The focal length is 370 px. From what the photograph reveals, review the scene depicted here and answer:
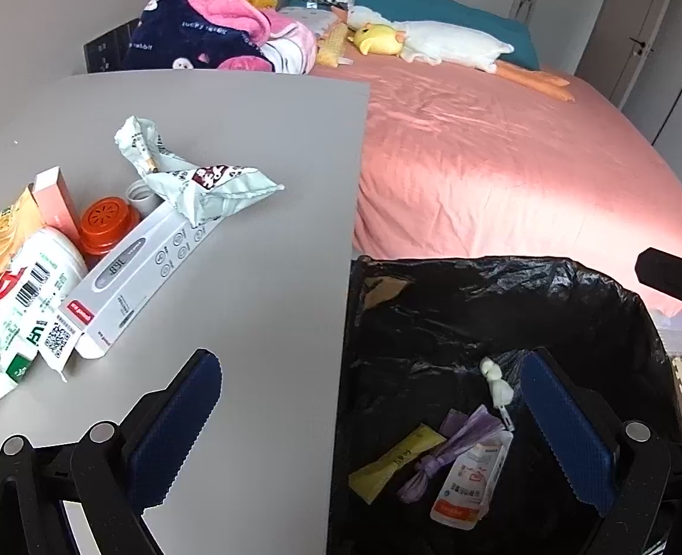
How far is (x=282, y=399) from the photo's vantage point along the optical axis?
179 millimetres

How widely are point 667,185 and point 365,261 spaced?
1476mm

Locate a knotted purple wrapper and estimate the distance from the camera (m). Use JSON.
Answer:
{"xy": [453, 443], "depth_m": 0.417}

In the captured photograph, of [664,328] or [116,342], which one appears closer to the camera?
[116,342]

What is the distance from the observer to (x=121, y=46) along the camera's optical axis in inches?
19.73

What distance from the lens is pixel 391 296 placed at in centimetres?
41.0

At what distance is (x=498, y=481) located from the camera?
1.276 ft

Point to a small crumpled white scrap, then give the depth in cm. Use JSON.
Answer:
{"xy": [497, 385], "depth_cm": 46.4}

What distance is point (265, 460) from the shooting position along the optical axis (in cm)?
15.8

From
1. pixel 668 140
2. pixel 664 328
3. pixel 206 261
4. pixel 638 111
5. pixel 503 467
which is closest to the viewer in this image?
pixel 206 261

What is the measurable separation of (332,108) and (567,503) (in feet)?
1.895

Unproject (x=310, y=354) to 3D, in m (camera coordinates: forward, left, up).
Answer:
(0.196, 0.017, -0.041)

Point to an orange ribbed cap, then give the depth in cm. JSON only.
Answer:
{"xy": [106, 224], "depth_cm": 19.2}

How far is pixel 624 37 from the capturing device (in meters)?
1.682

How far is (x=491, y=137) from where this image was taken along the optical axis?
0.973 m

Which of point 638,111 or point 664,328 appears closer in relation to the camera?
point 664,328

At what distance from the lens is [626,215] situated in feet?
2.804

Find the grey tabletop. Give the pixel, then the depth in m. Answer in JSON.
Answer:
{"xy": [180, 129], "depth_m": 0.318}

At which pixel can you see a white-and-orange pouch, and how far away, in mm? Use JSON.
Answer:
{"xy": [471, 482], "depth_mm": 390}

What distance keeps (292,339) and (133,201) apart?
140mm

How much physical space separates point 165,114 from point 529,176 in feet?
2.887

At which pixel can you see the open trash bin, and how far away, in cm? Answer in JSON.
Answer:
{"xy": [497, 290], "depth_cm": 38.9}

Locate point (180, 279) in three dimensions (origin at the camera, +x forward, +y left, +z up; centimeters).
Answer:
(21.5, 10.0, -0.2)
